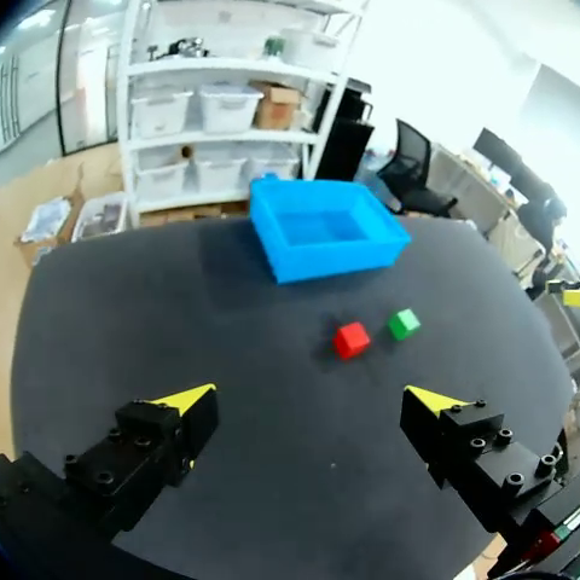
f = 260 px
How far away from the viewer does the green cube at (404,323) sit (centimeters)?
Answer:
33.8 cm.
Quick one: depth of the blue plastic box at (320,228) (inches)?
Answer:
17.9 in.
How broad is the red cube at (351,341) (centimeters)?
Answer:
4.2 cm.
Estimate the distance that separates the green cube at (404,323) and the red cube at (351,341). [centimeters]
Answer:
9.4 cm.
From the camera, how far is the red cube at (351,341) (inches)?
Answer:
11.7 in.
